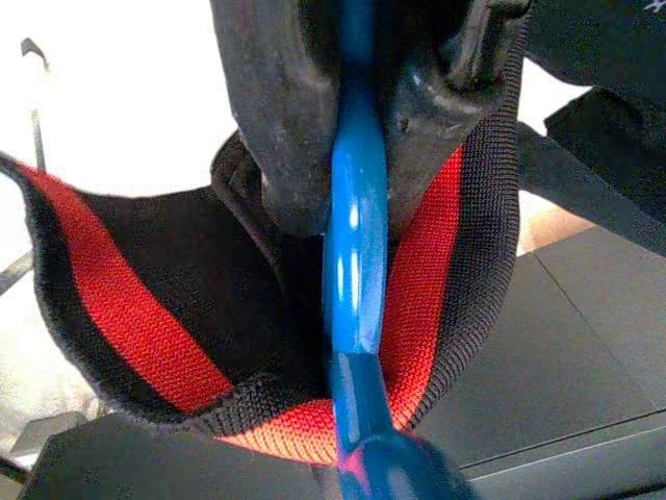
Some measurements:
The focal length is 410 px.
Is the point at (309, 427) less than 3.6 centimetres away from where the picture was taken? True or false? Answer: False
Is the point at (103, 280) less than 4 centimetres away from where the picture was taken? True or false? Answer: False
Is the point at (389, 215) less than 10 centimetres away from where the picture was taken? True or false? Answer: True
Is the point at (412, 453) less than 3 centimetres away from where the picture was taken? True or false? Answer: False
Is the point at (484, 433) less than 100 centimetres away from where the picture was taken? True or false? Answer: True
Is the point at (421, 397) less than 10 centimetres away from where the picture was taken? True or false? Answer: True
